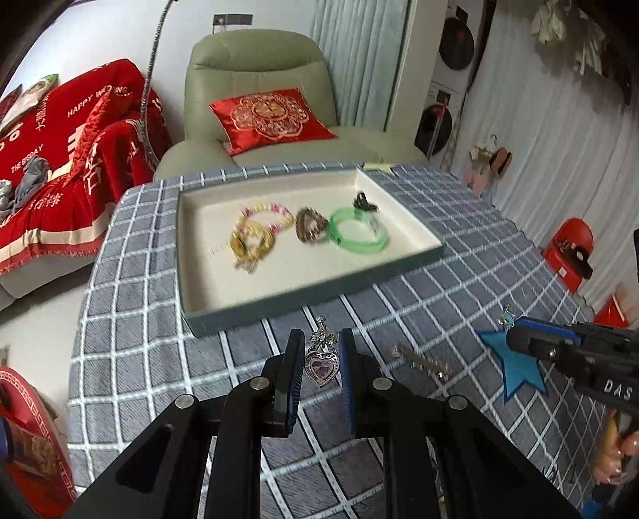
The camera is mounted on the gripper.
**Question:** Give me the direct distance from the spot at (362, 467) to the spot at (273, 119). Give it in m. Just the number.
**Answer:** 0.985

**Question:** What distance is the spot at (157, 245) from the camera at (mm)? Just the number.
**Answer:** 254

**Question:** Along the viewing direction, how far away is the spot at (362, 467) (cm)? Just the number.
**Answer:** 13.4

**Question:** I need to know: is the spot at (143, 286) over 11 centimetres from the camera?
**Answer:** yes

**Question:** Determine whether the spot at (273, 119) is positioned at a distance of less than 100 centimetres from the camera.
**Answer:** yes

